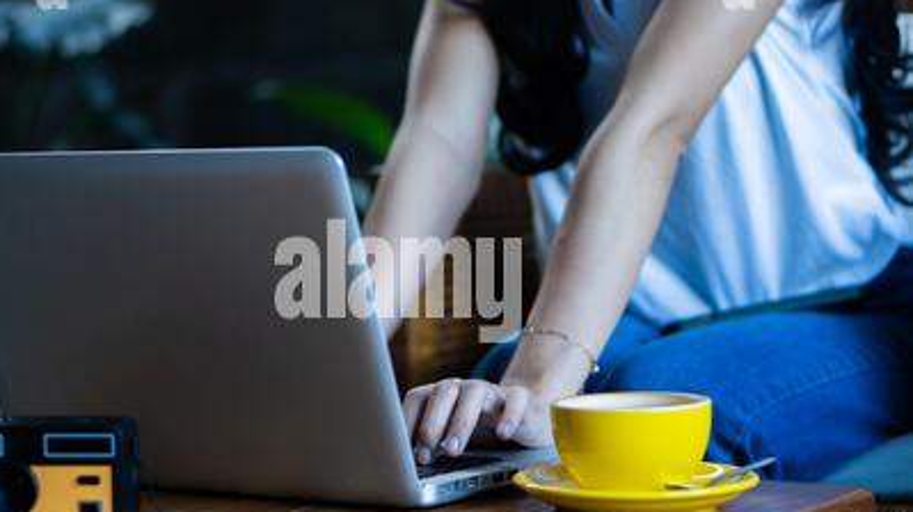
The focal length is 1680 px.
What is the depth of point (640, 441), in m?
0.969
